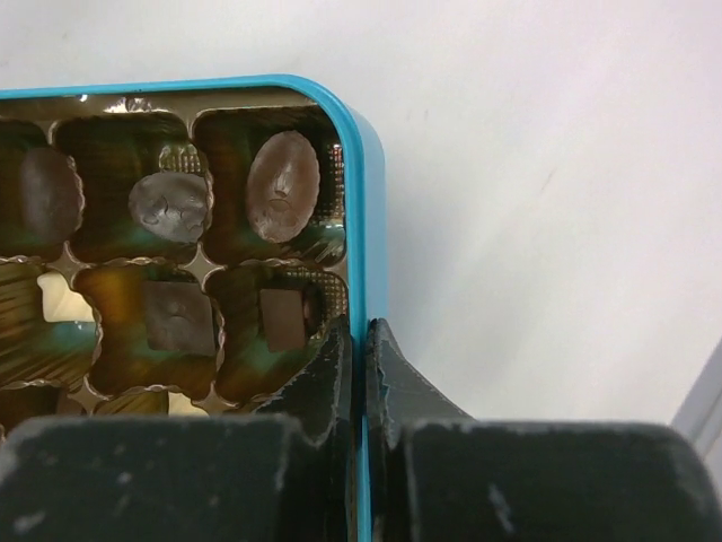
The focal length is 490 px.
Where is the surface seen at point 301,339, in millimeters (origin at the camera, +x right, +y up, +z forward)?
(-22, -26, 183)

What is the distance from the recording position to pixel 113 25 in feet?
0.801

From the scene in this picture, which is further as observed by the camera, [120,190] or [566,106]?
[566,106]

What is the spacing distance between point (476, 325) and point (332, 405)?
0.217 meters

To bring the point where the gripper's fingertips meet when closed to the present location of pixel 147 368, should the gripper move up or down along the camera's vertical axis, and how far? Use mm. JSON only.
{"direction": "down", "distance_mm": 20}

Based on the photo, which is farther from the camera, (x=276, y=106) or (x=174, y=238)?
(x=174, y=238)

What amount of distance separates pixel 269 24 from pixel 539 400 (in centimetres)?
26.6

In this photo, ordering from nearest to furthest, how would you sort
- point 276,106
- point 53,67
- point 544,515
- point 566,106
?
point 544,515
point 276,106
point 53,67
point 566,106

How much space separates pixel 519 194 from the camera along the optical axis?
0.294 metres

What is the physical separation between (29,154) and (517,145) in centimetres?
24.7

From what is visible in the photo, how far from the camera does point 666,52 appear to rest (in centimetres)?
32.1

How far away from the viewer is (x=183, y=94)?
0.444 feet

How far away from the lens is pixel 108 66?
243 millimetres

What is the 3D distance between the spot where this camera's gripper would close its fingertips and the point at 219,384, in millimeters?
64

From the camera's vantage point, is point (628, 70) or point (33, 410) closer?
point (33, 410)

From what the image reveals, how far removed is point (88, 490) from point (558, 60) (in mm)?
339

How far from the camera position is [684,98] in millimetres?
324

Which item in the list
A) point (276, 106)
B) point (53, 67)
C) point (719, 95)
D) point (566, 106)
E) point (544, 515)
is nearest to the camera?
point (544, 515)

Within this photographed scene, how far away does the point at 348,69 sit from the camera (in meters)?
0.271

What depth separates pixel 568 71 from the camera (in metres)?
0.304

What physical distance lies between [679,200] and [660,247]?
3.6 cm

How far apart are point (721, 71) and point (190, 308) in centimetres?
37.9

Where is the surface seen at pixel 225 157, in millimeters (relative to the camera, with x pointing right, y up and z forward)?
(-46, 38, 164)

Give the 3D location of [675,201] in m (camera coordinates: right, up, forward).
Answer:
(0.210, 0.046, 0.321)

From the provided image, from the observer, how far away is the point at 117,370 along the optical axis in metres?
0.184

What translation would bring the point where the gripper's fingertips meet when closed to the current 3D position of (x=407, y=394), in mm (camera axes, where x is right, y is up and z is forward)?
(8, -5, -62)

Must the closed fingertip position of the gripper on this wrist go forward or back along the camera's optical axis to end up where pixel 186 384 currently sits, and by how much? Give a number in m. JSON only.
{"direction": "forward", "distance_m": 0.033}
